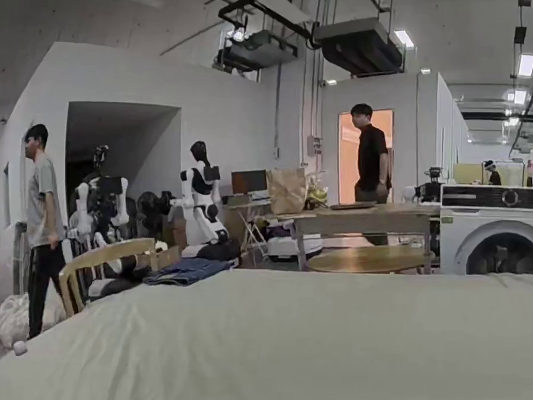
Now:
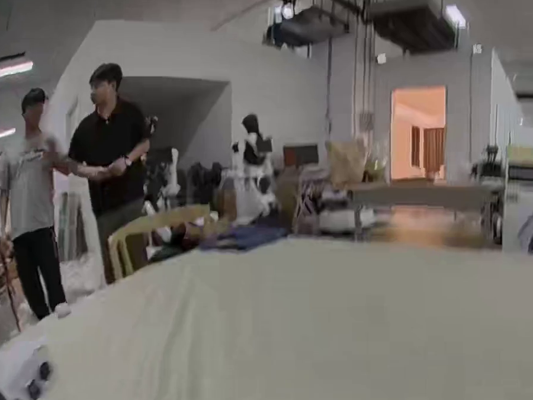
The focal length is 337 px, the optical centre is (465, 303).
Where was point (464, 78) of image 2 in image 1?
[410, 100]
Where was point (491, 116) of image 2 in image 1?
[437, 136]
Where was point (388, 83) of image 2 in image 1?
[336, 107]
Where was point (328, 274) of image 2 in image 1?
[263, 306]
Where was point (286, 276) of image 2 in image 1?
[223, 310]
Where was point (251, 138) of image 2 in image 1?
[199, 166]
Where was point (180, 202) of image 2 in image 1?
[130, 233]
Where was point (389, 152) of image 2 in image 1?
[337, 176]
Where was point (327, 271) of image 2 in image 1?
[262, 303]
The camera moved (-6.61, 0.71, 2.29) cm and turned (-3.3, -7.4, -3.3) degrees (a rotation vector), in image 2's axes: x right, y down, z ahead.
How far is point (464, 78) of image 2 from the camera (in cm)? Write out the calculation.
Match in image 1: (410, 100)
Lens distortion: too large to triangulate
Depth ≈ 528.0 cm
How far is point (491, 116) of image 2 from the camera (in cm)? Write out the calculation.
Match in image 1: (437, 136)
Lens distortion: too large to triangulate
Depth ≈ 557.7 cm
